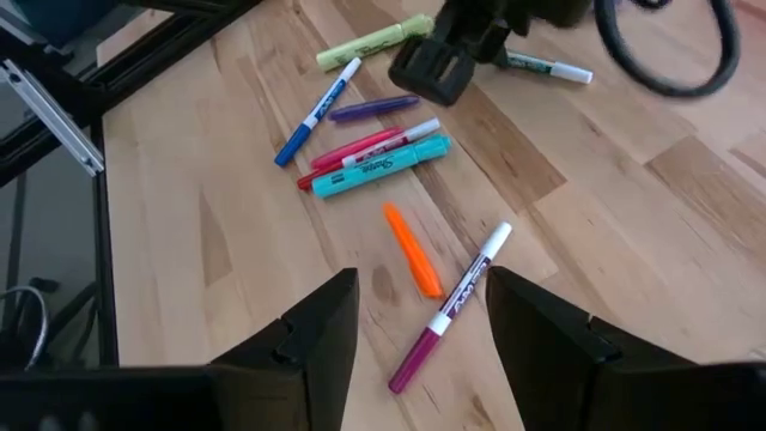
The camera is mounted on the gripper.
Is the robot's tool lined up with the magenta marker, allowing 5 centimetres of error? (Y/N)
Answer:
N
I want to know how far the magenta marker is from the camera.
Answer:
approximately 26.0 centimetres
